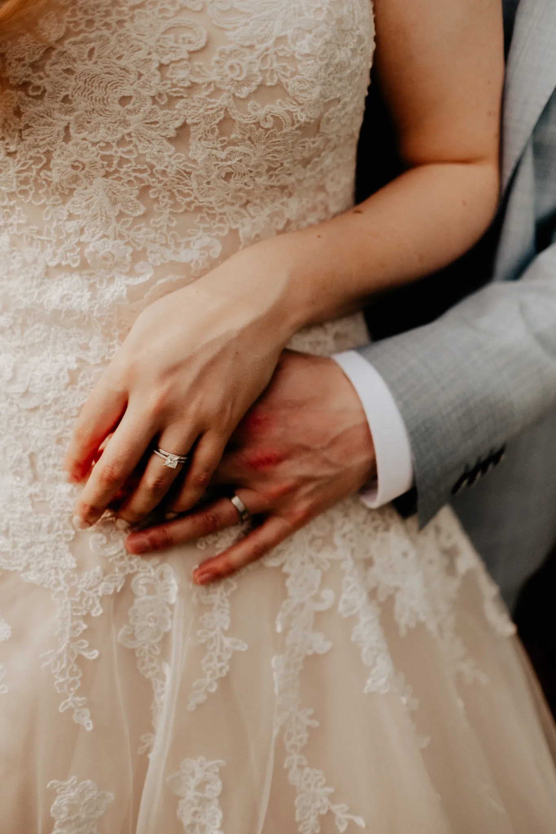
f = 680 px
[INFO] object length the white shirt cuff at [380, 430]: 3 inches.
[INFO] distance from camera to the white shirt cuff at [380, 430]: 13 inches.
